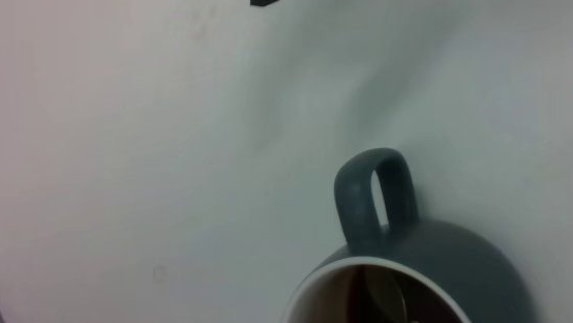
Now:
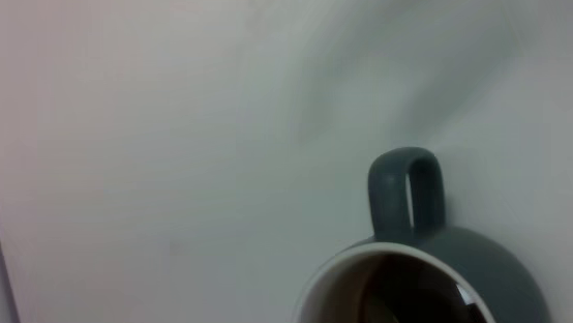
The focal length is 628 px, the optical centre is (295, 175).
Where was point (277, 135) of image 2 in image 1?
[242, 146]
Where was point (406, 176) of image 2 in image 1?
[373, 180]
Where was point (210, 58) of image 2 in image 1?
[163, 78]
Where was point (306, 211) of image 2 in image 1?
[282, 218]
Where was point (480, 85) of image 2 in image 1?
[432, 71]
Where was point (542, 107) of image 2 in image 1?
[495, 85]
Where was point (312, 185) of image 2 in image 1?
[284, 192]
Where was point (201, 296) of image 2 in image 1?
[194, 315]
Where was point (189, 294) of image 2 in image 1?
[182, 315]
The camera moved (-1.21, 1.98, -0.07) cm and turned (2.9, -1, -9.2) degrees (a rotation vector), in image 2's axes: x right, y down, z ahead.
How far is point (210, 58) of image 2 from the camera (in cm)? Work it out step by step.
In image 1: (163, 78)
Lens distortion: small
Without the rotation = (163, 78) rotated by (-2.9, 1, 9.2) degrees = (190, 92)
Shift in y = 92 - 58 = 34 px
Pixels from centre = 92 - 175 = -83 px
Depth = (focal length * move down - pixels from centre * move ahead) / shift = (628 * 1.98 - (-83) * (-0.07)) / 34 = (1243.44 - 5.81) / 34 = 1237.63 / 34 = 36.4 cm
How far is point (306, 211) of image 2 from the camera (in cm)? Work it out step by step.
In image 1: (282, 218)
Lens distortion: small
Without the rotation = (282, 218) rotated by (-2.9, 1, 9.2) degrees = (284, 248)
Shift in y = 248 - 211 = 37 px
Pixels from centre = 248 - 175 = 73 px
Depth = (focal length * move down - pixels from centre * move ahead) / shift = (628 * 1.98 - 73 * (-0.07)) / 37 = (1243.44 - (-5.11)) / 37 = 1248.55 / 37 = 33.7 cm
